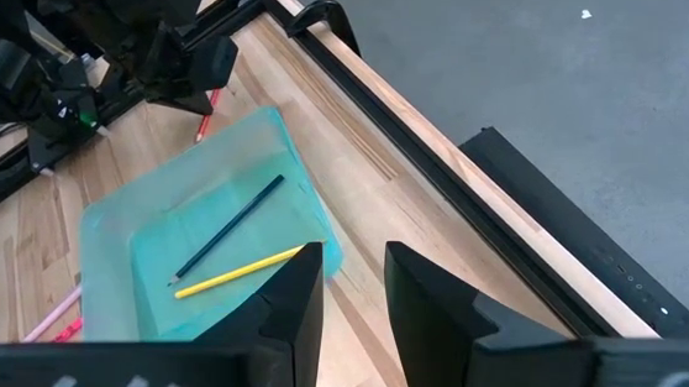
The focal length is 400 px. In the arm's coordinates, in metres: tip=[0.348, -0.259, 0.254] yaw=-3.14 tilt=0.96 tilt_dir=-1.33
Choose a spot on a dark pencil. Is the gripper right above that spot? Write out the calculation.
Dark pencil: at (278, 181)
Going straight down, the gripper lands at: (441, 380)
Offset right in the image ~ -0.150 m
Offset up in the image ~ 0.214 m
Image right, in the arm's axes = (cos(yaw), sin(yaw)) = (cos(-3.14), sin(-3.14)) = (-1.000, -0.002)
Image up, in the arm's axes = (-sin(yaw), cos(yaw)) = (0.002, -1.000)
Move = offset right * image right + offset up * image up = -0.150 * (-1.000, -0.002) + 0.214 * (0.002, -1.000) = (0.150, -0.214) m
Goal = tip + move = (0.348, -0.259) + (0.150, -0.214) = (0.498, -0.473) m
Length of the move = sqrt(0.150**2 + (-0.214)**2) = 0.261 m
Lined up (within 0.02 m)? 0.261 >= 0.02, so no
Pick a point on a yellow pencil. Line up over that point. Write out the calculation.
Yellow pencil: at (195, 287)
Going straight down, the gripper lands at: (441, 380)
Offset right in the image ~ -0.241 m
Offset up in the image ~ 0.098 m
Image right, in the arm's axes = (cos(yaw), sin(yaw)) = (cos(-3.14), sin(-3.14)) = (-1.000, -0.002)
Image up, in the arm's axes = (-sin(yaw), cos(yaw)) = (0.002, -1.000)
Move = offset right * image right + offset up * image up = -0.241 * (-1.000, -0.002) + 0.098 * (0.002, -1.000) = (0.241, -0.098) m
Goal = tip + move = (0.348, -0.259) + (0.241, -0.098) = (0.589, -0.357) m
Length of the move = sqrt(0.241**2 + (-0.098)**2) = 0.260 m
Lined up to begin with (within 0.02 m)? 0.260 >= 0.02, so no
